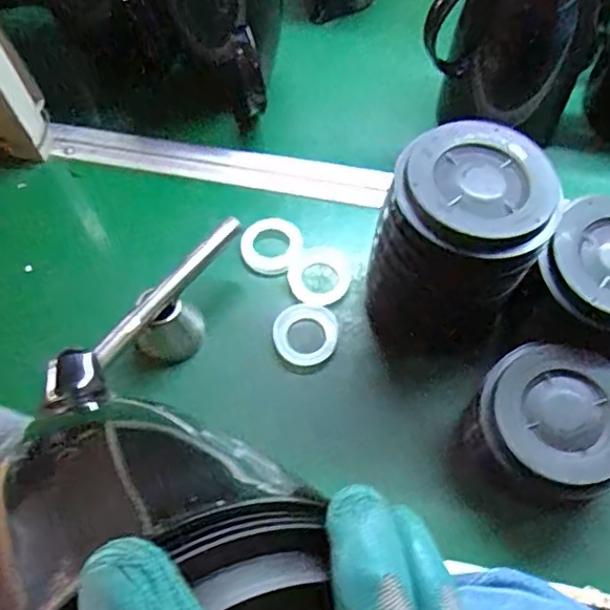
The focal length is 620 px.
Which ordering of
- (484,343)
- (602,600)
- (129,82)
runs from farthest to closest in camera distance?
(129,82) > (484,343) > (602,600)

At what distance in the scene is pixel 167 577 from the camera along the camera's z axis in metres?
0.124

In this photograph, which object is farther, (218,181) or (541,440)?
(218,181)

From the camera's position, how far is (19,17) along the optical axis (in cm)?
76.5

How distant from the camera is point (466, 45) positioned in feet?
1.948

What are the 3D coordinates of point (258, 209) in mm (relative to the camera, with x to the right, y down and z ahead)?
(-49, -101, 666)

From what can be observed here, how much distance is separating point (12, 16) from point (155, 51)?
0.706 ft

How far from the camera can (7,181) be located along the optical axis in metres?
0.687

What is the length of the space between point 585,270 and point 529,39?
243mm

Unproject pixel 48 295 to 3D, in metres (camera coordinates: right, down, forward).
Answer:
(-0.278, -0.010, 0.683)

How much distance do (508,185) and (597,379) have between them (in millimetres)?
168

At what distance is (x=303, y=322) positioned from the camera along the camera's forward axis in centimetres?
57.4

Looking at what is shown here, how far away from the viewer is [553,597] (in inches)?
17.17

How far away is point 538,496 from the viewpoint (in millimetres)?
501

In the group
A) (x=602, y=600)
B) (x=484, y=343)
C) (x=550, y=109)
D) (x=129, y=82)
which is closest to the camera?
(x=602, y=600)

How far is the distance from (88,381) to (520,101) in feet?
1.718

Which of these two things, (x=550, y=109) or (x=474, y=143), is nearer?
(x=474, y=143)

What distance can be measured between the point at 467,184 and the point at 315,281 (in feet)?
0.635

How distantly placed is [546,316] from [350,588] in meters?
0.419

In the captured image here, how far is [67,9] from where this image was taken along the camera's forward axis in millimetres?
741

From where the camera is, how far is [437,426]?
54.3 cm

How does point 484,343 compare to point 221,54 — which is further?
point 221,54

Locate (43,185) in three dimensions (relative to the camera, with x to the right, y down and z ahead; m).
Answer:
(-0.275, -0.126, 0.670)
